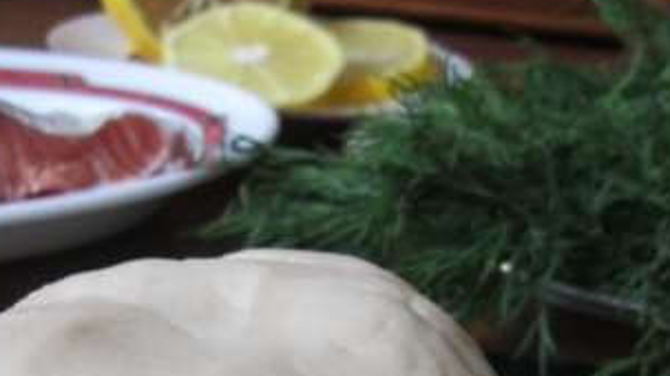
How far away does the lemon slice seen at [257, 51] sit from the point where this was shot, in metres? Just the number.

0.582

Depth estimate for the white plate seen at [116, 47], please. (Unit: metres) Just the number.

0.637

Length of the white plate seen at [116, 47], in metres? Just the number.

0.147

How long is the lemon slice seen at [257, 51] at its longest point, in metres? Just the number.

0.057

